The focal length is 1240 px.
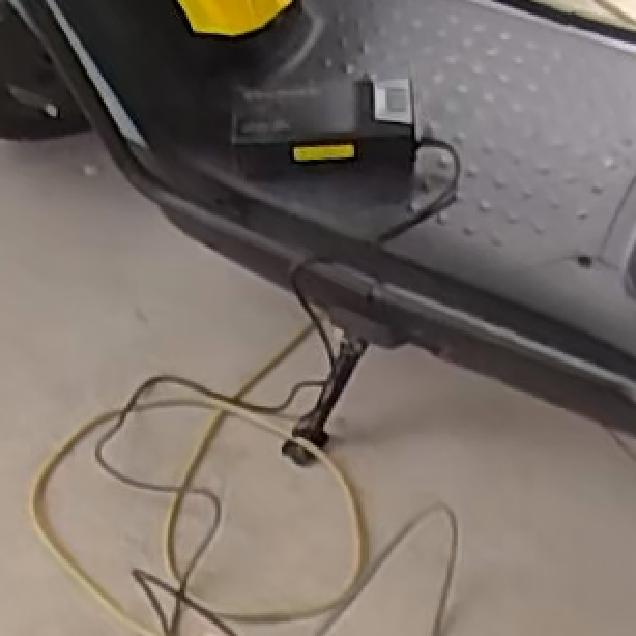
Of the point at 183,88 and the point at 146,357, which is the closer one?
the point at 183,88

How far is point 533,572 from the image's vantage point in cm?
119.1

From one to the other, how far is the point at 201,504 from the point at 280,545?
0.09m

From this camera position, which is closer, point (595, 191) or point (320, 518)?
point (595, 191)

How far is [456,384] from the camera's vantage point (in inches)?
50.85

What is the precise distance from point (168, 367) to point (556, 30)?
0.54m

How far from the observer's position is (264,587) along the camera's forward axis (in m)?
1.18

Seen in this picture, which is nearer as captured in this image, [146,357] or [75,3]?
[75,3]

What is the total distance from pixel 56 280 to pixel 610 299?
67.6cm

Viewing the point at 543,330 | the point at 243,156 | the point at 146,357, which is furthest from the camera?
the point at 146,357

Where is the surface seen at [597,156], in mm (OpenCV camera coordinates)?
(257, -149, 1141)

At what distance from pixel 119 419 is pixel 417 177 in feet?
1.36

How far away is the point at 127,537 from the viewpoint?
123.4 cm

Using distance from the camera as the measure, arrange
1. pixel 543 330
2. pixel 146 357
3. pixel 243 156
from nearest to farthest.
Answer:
pixel 543 330 < pixel 243 156 < pixel 146 357

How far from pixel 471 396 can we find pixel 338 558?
8.64 inches

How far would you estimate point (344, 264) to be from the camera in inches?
43.33

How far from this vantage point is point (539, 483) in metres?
1.24

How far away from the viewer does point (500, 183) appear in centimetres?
112.7

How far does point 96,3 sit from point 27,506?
0.50 metres

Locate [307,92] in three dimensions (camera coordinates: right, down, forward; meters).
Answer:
(-0.010, -0.213, 1.163)

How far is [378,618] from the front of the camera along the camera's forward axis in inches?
44.09

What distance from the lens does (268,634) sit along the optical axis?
1.15 meters

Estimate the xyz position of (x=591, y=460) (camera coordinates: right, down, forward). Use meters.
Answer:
(0.270, 0.140, 1.246)
